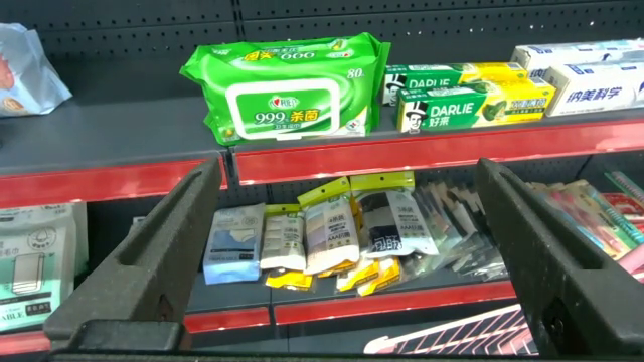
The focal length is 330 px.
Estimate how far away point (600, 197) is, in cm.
92.9
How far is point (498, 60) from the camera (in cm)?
58.0
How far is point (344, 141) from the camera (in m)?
0.414
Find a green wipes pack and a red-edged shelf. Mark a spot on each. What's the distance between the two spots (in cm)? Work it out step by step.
Green wipes pack: at (287, 91), depth ≈ 34.9 cm
Red-edged shelf: at (121, 181), depth ≈ 40.5 cm
Offset in the image plane ≈ 23.0 cm
Depth offset = 40.5 - 34.9 = 5.6 cm
Straight-line distance = √(offset in the image plane² + depth offset²) = √(23.0² + 5.6²) = 23.7 cm
